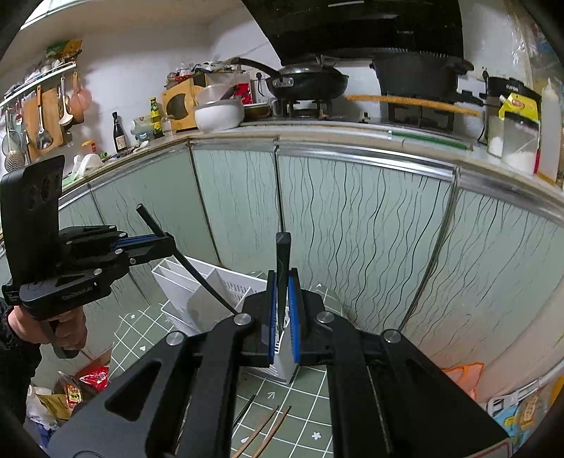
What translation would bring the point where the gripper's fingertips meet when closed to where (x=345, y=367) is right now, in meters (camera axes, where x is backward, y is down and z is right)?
(0.075, 0.007, 0.019)

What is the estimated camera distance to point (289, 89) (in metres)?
0.64

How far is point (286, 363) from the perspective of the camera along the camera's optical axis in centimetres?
24.9

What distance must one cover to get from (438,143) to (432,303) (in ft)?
1.28

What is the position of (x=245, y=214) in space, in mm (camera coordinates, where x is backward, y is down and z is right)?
(-778, -41, -124)

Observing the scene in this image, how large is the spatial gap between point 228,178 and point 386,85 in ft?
2.04

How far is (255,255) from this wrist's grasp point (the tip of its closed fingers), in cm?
75.5

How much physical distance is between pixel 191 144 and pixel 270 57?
0.72 meters

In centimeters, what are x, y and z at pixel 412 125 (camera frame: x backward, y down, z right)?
(-50.5, -29.5, 39.5)

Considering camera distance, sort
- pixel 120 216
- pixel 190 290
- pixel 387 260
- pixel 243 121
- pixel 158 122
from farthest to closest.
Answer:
pixel 158 122, pixel 243 121, pixel 120 216, pixel 387 260, pixel 190 290

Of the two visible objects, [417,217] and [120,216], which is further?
[120,216]

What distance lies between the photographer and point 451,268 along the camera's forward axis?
0.37 metres

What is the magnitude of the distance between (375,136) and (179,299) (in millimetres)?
480

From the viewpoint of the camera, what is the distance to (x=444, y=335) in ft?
1.44

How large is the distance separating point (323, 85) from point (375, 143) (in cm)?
38.8

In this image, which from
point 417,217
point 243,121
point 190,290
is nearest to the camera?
point 190,290

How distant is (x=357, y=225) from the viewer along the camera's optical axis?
0.51 metres

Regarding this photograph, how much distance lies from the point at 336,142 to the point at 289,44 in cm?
77.1

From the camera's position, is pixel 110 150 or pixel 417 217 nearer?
pixel 417 217

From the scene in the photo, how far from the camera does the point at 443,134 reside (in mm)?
410

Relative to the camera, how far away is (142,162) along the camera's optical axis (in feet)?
2.18

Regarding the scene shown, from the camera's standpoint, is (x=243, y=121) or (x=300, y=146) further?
(x=243, y=121)

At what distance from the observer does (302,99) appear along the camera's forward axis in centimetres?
68.5

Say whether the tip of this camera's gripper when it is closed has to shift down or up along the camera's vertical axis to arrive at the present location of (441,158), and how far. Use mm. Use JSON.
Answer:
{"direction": "up", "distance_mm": 165}

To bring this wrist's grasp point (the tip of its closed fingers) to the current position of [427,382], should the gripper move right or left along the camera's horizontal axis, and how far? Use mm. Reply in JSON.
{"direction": "right", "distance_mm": 47}

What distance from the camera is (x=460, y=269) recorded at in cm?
35.5

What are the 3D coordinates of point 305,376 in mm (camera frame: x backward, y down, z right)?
(-313, 266, 46)
